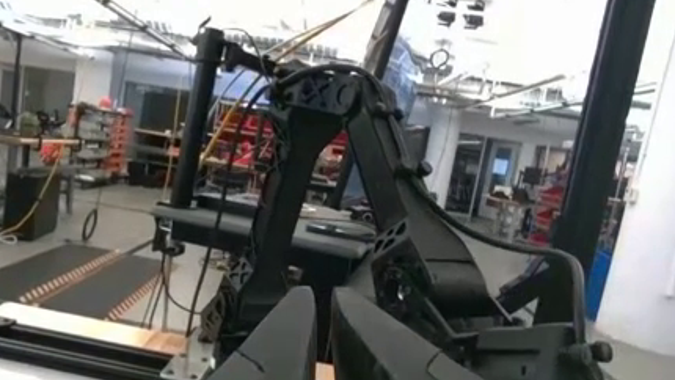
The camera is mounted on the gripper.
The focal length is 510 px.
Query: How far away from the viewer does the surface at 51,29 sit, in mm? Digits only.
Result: 4761
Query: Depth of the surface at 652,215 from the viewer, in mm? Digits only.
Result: 3646
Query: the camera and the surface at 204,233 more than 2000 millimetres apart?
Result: Nope
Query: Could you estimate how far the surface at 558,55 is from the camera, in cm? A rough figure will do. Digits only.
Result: 488
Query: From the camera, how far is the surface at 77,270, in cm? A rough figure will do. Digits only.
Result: 317
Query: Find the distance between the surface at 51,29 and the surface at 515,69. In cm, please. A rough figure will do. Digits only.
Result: 445
